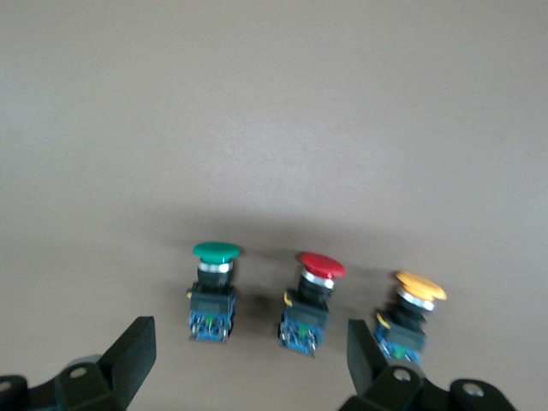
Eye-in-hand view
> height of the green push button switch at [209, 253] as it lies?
It stands 32 millimetres high.
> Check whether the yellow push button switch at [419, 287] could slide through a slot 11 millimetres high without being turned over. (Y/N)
N
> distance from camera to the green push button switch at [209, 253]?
Roughly 265 millimetres.
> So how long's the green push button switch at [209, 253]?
36 millimetres.
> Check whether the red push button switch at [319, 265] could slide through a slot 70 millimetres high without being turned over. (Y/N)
Y
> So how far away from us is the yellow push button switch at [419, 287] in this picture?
271 millimetres.
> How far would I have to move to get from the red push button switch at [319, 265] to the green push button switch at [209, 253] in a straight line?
Close to 89 millimetres.
